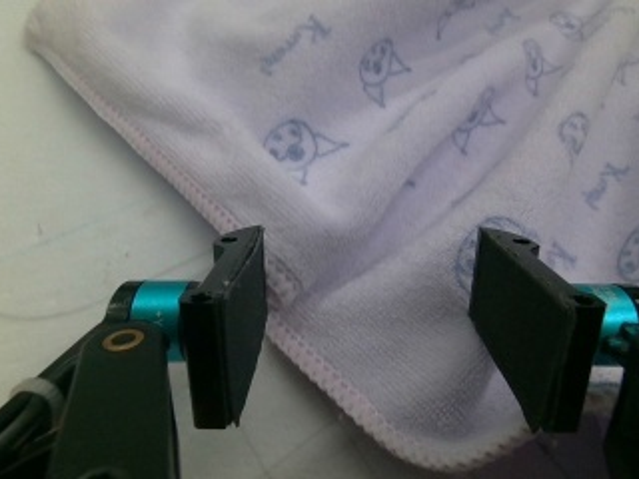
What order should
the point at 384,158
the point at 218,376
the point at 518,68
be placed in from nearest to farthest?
1. the point at 218,376
2. the point at 384,158
3. the point at 518,68

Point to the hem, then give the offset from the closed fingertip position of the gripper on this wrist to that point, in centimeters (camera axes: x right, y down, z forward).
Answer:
(304, 350), offset (-1.5, 1.6, -2.3)

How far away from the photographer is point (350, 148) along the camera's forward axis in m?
0.121

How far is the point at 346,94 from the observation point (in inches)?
5.09

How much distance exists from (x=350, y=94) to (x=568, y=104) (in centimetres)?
7.1

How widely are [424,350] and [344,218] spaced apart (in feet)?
0.113

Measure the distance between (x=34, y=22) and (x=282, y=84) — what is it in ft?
0.322

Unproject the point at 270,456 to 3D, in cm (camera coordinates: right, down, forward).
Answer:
(-1.1, 4.9, 9.8)

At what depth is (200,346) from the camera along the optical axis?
69 mm

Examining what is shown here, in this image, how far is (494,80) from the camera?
135 mm

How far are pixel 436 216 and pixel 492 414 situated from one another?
0.160ft

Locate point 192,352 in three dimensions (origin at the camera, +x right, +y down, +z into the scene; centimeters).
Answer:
(-2.0, 1.8, 7.0)

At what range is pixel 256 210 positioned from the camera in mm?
101

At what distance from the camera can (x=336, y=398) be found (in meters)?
0.090

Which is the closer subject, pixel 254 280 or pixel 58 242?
pixel 254 280

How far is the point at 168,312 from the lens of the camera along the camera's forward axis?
0.248ft

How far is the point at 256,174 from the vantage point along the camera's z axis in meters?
0.104
